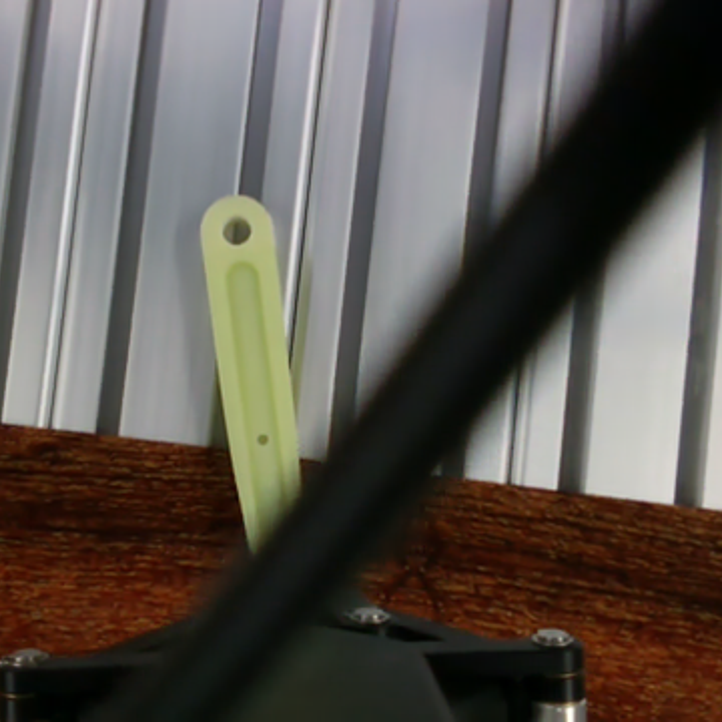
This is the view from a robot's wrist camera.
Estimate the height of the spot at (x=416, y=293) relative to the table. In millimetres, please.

About 0 millimeters.

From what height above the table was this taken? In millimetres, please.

About 309 millimeters.

